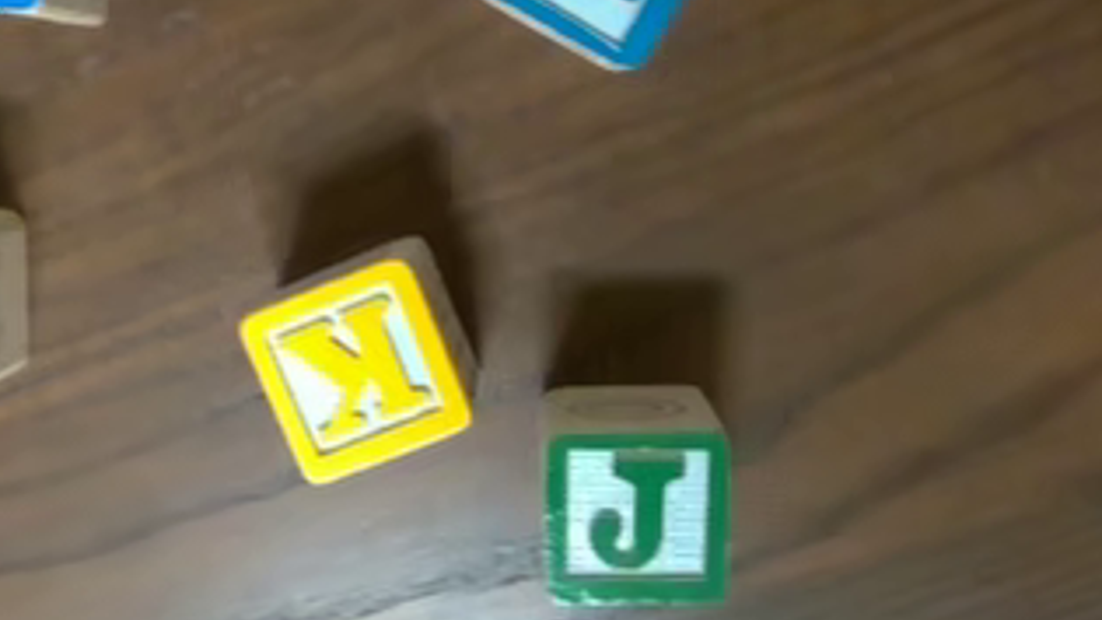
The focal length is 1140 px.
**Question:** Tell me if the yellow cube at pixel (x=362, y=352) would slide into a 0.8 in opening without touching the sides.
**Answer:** no

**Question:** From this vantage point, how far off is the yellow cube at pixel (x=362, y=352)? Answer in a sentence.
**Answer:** The distance between the lens and the yellow cube at pixel (x=362, y=352) is 7 in.

